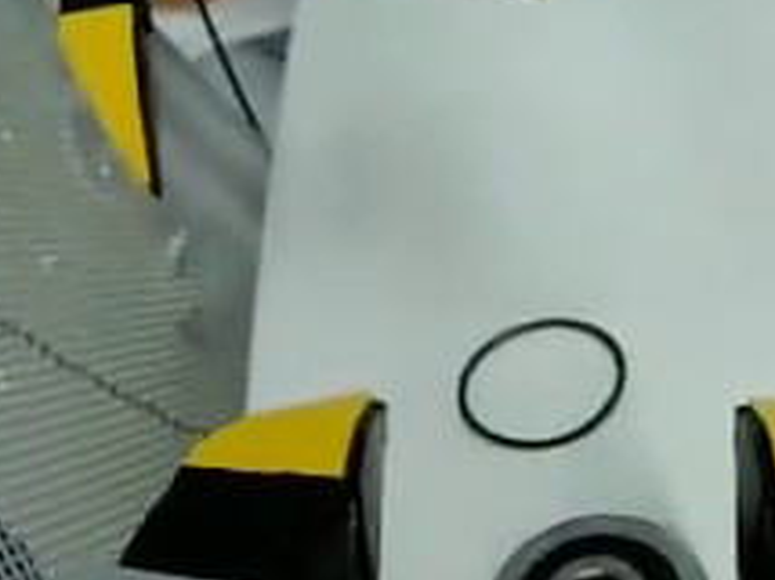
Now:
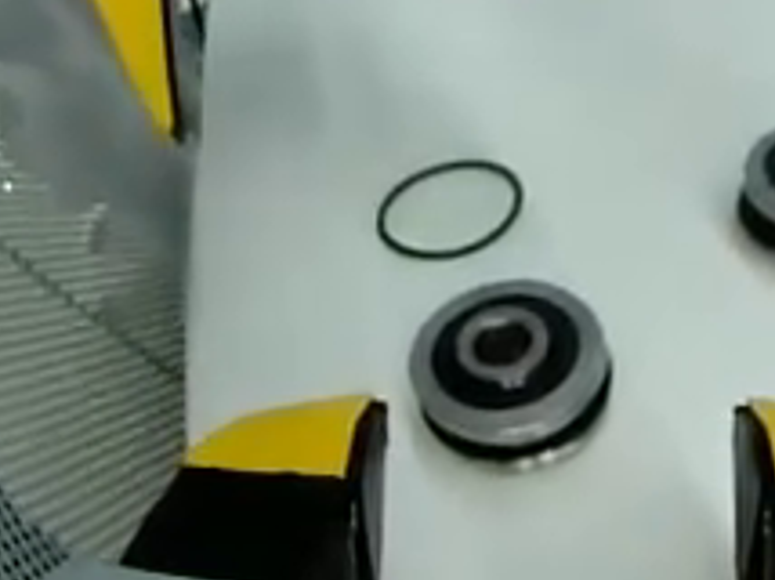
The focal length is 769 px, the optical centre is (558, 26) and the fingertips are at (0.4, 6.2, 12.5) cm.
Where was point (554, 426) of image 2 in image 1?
out of view
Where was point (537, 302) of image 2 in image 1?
[633, 547]
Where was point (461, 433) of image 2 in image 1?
out of view
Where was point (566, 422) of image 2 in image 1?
out of view
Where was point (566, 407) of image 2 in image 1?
out of view
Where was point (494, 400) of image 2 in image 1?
out of view
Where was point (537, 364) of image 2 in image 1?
out of view
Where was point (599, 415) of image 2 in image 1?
out of view
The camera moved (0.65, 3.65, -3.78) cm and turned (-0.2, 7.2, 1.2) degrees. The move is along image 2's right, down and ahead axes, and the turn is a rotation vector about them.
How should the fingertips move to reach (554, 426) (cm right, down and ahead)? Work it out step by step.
Same point in image 1: out of view, so can't triangulate
Estimated depth ≈ 13.5 cm
Right of the camera ≈ -0.1 cm
Down from the camera ≈ 7.7 cm
Offset = (right, down, depth) - fingertips = (-0.1, 7.7, 13.5) - (0.4, 6.2, 12.5) = (-0.5, 1.5, 1.0) cm
If I closed now, would that point be between the fingertips? maybe
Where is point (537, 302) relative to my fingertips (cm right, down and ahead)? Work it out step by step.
Same point in image 1: (633, 547)
Lens distortion: too large to triangulate
Estimated depth ≈ 15.7 cm
Right of the camera ≈ -0.5 cm
Down from the camera ≈ 5.9 cm
Offset = (right, down, depth) - fingertips = (-0.5, 5.9, 15.7) - (0.4, 6.2, 12.5) = (-0.9, -0.3, 3.2) cm
If I closed now, would that point be between the fingertips? no
